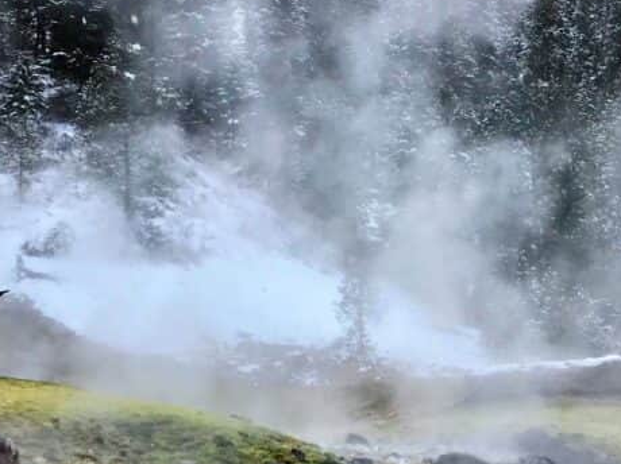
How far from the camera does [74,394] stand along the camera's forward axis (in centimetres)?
1930

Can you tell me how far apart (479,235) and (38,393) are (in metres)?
39.4

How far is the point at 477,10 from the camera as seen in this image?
72398mm

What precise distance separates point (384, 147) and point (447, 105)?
25.0 ft

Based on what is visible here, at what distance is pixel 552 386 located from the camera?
30.6m

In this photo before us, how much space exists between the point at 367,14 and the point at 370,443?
50.8 metres

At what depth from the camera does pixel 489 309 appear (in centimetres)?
4979

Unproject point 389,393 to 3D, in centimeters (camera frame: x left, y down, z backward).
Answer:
(-336, 682, -3390)

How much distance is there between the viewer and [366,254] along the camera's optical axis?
50.4 metres

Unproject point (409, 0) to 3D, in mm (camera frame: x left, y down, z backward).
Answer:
(-8950, -20467, -73377)

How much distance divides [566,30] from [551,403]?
47.2 m

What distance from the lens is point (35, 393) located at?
18.4m

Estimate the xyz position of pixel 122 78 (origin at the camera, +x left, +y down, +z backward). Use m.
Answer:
(11.83, -9.64, -53.51)

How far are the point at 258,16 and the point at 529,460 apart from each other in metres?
53.6

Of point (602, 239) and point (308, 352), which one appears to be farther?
point (602, 239)

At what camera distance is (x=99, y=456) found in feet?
47.3

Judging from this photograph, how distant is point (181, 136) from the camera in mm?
57647

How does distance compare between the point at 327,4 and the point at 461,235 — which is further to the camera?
the point at 327,4

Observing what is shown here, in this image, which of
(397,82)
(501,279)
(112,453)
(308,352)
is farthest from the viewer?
(397,82)

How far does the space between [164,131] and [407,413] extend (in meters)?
32.5

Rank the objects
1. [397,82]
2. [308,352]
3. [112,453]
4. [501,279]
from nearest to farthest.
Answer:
1. [112,453]
2. [308,352]
3. [501,279]
4. [397,82]

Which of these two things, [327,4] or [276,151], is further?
[327,4]

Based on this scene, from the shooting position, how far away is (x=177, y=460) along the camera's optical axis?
14.9 meters
